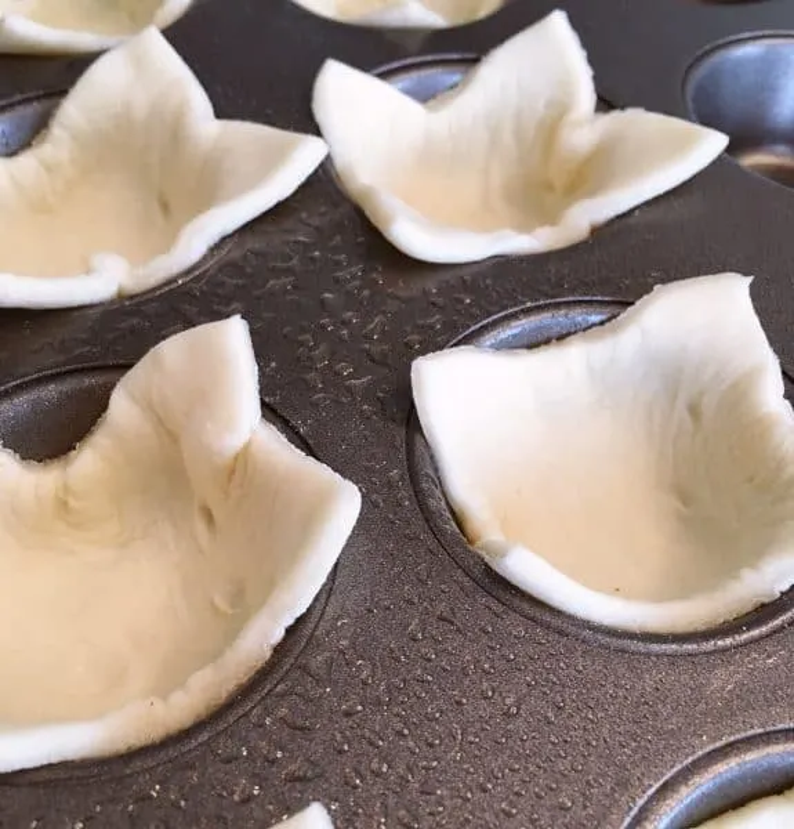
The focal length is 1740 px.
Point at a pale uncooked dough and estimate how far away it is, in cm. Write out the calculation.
Location: (500, 152)
Edges: (334, 152), (724, 148)
Size in the image = sqrt((724 - 334)^2 + (152 - 148)^2) = 390 px
True size ≈ 6.2 cm
Depth = focal length * true size / size in the image = 1740 * 6.2 / 390 = 27.7 cm
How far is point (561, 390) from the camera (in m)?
0.245
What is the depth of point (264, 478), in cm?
22.5
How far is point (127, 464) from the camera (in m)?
0.238
